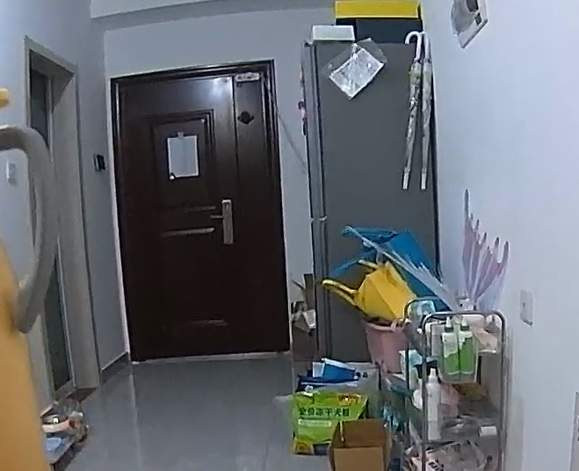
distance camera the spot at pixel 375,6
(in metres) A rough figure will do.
That's 3.08 m.

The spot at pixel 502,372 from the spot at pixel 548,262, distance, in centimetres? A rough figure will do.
My estimate is 48 cm.

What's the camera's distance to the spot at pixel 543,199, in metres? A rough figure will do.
Roughly 1.58 m from the viewpoint.

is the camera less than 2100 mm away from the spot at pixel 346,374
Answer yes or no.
no

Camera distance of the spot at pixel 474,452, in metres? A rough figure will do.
Somewhere near 1.88 m.

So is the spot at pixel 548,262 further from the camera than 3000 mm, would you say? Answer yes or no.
no

